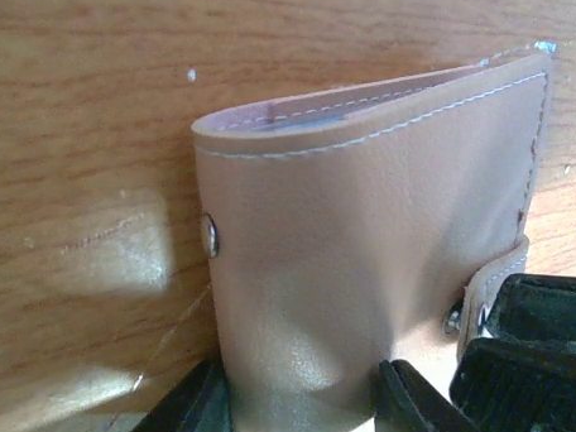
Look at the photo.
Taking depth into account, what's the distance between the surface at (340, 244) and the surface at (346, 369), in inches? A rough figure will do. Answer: 1 inch
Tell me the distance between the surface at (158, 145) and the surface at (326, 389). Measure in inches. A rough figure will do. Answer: 2 inches
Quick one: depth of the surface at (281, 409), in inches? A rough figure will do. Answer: 3 inches
